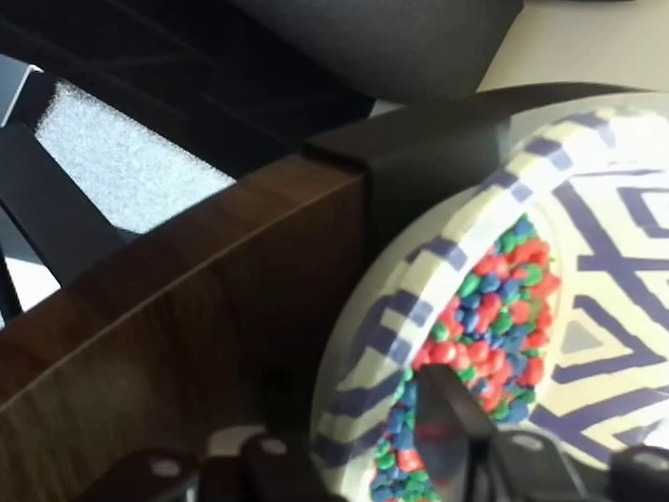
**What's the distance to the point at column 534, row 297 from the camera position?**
22.6 cm.

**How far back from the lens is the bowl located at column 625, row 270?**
23.7 cm.

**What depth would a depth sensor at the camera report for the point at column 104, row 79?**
118.4 cm.

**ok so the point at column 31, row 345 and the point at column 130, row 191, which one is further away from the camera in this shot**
The point at column 130, row 191.

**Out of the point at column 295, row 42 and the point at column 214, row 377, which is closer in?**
The point at column 214, row 377.

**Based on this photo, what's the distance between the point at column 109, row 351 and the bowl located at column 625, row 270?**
16.0 cm.

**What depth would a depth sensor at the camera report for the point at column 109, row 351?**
15.1 cm.

